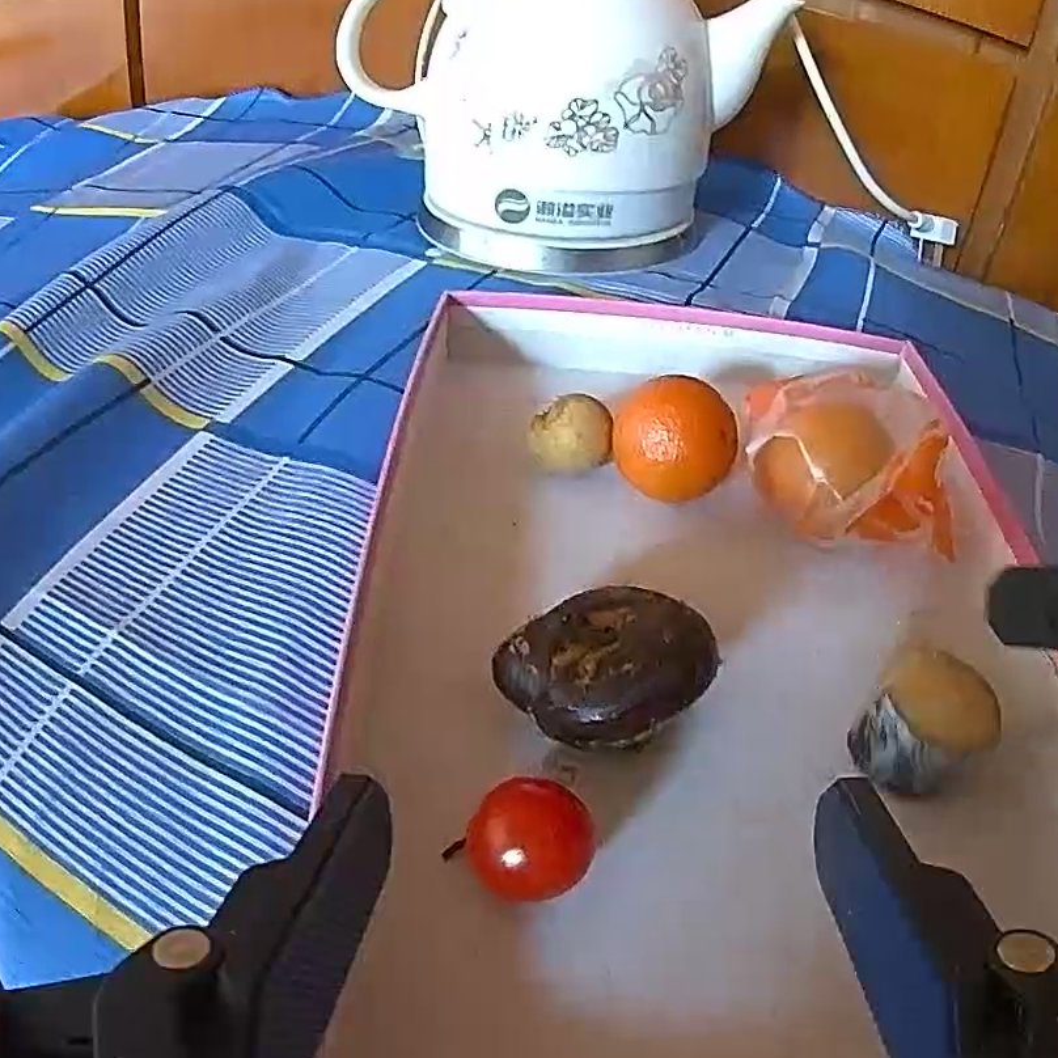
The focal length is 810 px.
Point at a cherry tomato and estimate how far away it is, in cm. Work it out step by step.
Pixel: (532, 838)
Endpoints: (479, 804), (582, 878)
Span in pixels = sqrt((582 - 479)^2 + (878 - 804)^2) = 127 px
Real span: about 2.5 cm
Distance = focal length * real span / span in pixels = 810 * 2.5 / 127 = 15.9 cm
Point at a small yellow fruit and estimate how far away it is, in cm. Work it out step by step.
Pixel: (571, 432)
Endpoints: (528, 433), (612, 433)
Span in pixels = 612 - 528 = 84 px
Real span: about 2.6 cm
Distance = focal length * real span / span in pixels = 810 * 2.6 / 84 = 25.1 cm
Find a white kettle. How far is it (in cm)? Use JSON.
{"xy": [568, 96], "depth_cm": 31.4}
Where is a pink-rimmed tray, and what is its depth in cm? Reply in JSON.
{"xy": [372, 606], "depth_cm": 19.1}
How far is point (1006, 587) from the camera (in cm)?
16.7
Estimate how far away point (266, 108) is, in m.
0.550
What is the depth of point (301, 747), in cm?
18.0
